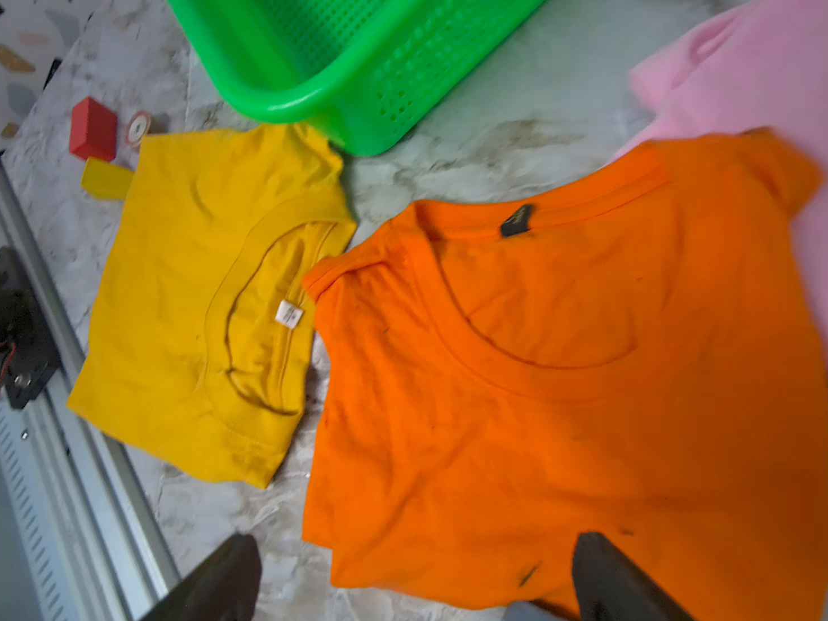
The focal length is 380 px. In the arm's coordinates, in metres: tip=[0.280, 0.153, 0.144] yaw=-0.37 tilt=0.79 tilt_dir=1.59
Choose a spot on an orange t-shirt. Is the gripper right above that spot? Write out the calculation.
Orange t-shirt: at (578, 374)
Spot straight below the gripper: (497, 495)
Offset right in the picture ≈ 0.045 m
Offset up in the picture ≈ 0.057 m
Picture right, in the arm's axes = (cos(yaw), sin(yaw)) = (cos(-0.37), sin(-0.37)) = (0.932, -0.362)
Picture up, in the arm's axes = (-sin(yaw), cos(yaw)) = (0.362, 0.932)
Move = offset right · picture right + offset up · picture up = 0.045 · (0.932, -0.362) + 0.057 · (0.362, 0.932) = (0.063, 0.037) m
Goal = tip + move = (0.280, 0.153) + (0.063, 0.037) = (0.343, 0.190) m
Distance to move = √(0.063² + 0.037²) = 0.073 m
Lined up (within 0.02 m)? 0.073 ≥ 0.02, so no
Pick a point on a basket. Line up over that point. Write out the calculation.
Basket: at (353, 66)
Spot straight below the gripper: (497, 495)
Offset right in the picture ≈ -0.048 m
Offset up in the picture ≈ 0.190 m
Picture right, in the arm's axes = (cos(yaw), sin(yaw)) = (cos(-0.37), sin(-0.37)) = (0.932, -0.362)
Picture up, in the arm's axes = (-sin(yaw), cos(yaw)) = (0.362, 0.932)
Move = offset right · picture right + offset up · picture up = -0.048 · (0.932, -0.362) + 0.190 · (0.362, 0.932) = (0.024, 0.194) m
Goal = tip + move = (0.280, 0.153) + (0.024, 0.194) = (0.304, 0.347) m
Distance to move = √(0.024² + 0.194²) = 0.195 m
Lined up to begin with (within 0.02 m)? 0.195 ≥ 0.02, so no
